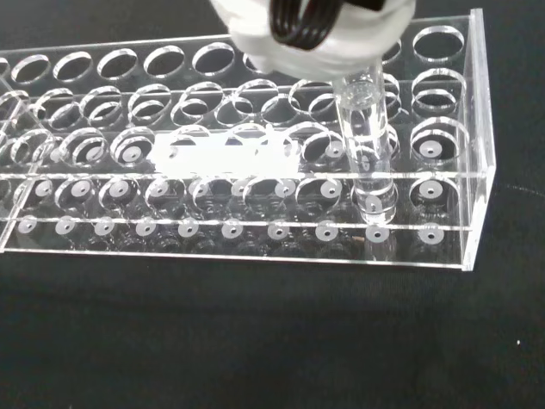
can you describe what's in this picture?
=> A white gripper is over a clear rack with rows of round holes, with a clear test tube standing in the rack on a dark surface.
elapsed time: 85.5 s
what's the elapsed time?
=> 85.5 s
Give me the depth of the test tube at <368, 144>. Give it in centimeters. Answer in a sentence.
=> The test tube at <368, 144> appears at a camera distance of 19.3 cm.
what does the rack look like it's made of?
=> It looks like clear plastic, probably acrylic.
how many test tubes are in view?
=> just one
